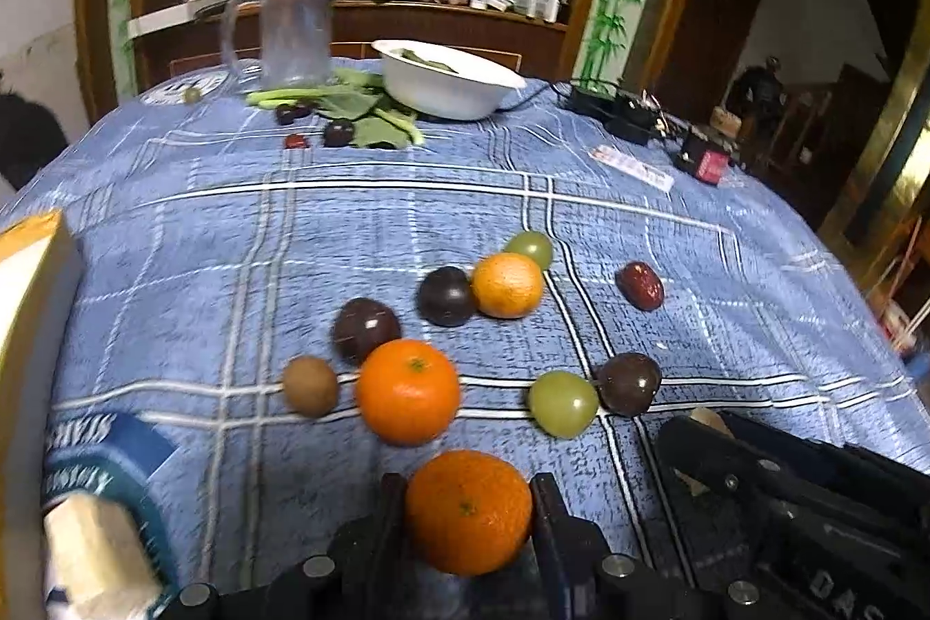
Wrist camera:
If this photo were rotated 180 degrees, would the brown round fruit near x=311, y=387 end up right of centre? yes
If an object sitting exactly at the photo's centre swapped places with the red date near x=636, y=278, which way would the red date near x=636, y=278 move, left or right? left
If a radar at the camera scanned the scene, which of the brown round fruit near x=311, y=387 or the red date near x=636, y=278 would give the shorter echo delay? the brown round fruit
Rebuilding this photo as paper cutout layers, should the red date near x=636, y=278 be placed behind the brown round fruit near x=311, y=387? yes
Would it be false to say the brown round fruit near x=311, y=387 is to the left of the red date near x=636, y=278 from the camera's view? no
